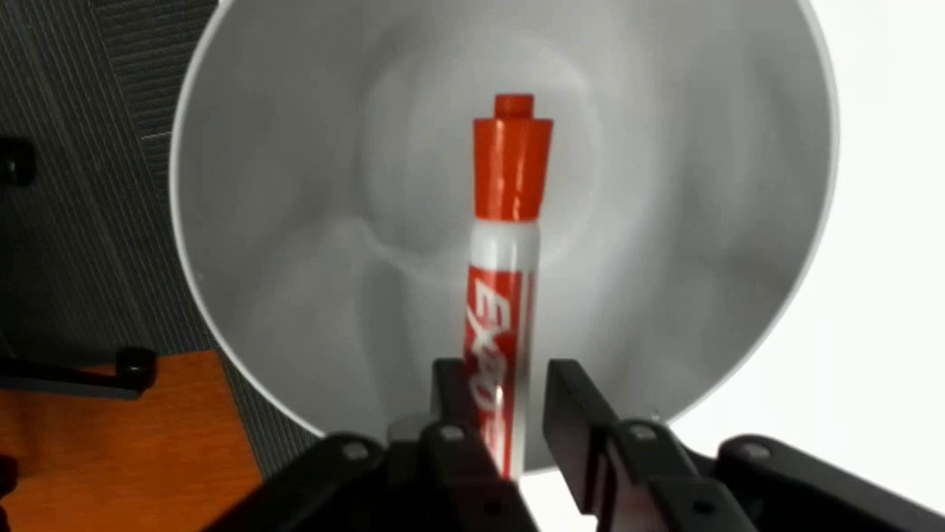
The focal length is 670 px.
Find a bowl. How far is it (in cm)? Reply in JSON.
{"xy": [287, 237], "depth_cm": 22.9}
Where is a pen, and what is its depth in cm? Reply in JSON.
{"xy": [508, 187], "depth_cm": 15.4}
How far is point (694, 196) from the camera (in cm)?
21.7
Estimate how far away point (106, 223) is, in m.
1.02
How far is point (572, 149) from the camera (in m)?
0.23
